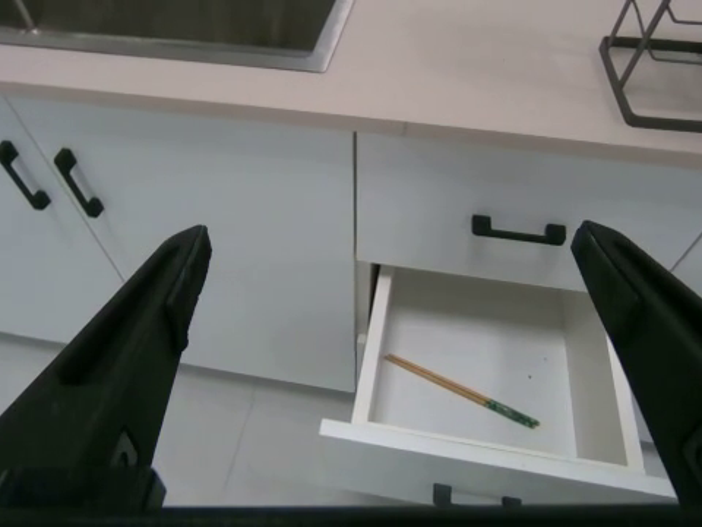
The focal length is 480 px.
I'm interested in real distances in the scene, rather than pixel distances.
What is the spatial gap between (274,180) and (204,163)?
8.2 centimetres

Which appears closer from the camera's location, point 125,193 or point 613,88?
point 613,88

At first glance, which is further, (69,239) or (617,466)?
(69,239)

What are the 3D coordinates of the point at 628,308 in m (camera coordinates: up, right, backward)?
(-0.010, 0.061, -0.102)

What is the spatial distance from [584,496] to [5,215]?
84.4cm

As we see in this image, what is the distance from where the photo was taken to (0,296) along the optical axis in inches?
35.68

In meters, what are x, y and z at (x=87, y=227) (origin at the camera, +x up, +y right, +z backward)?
(0.051, -0.376, -0.683)

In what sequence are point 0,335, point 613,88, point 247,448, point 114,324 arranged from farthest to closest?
point 0,335 > point 247,448 > point 613,88 > point 114,324

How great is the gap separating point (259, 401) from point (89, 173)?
612 mm

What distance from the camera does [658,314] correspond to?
0.307ft

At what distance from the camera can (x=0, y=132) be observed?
57.0cm

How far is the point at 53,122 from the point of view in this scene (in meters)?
0.540

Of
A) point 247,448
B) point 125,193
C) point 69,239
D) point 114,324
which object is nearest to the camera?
point 114,324

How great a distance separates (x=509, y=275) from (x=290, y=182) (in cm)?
29.7

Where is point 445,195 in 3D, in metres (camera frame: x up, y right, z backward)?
(0.074, 0.103, -0.515)

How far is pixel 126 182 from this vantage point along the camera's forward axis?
593 mm

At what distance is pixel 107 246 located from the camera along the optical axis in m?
0.711

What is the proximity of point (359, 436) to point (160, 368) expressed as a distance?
0.427 m

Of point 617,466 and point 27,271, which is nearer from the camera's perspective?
point 617,466

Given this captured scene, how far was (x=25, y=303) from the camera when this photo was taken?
90.8 centimetres

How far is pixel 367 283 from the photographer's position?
66.5cm

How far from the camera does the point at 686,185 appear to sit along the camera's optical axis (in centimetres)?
45.0

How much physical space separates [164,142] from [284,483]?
70.4 cm
